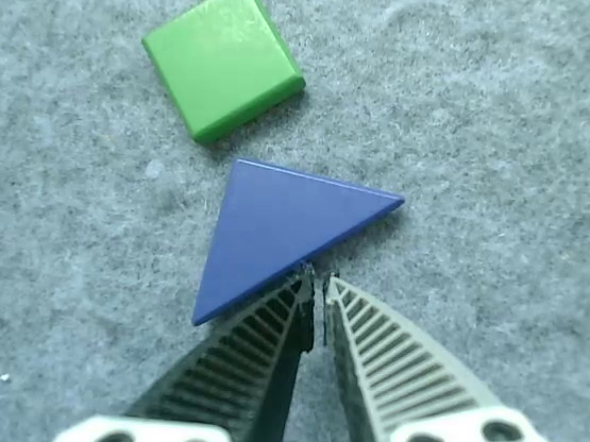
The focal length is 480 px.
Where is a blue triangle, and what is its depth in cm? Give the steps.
Position in the image: (282, 228)
Edges: (238, 159), (300, 263)
Apparent size = √((300 - 238)² + (263 - 159)²) = 121 px
Actual size ≈ 3.3 cm
Distance = focal length × actual size / apparent size = 480 × 3.3 / 121 = 13.1 cm
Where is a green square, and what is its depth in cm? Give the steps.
Position in the image: (224, 58)
Edges: (192, 8), (254, 117)
Apparent size = √((254 - 192)² + (117 - 8)²) = 125 px
Actual size ≈ 3.6 cm
Distance = focal length × actual size / apparent size = 480 × 3.6 / 125 = 13.8 cm
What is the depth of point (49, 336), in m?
0.14
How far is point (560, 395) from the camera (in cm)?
12.5
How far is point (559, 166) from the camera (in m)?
0.13
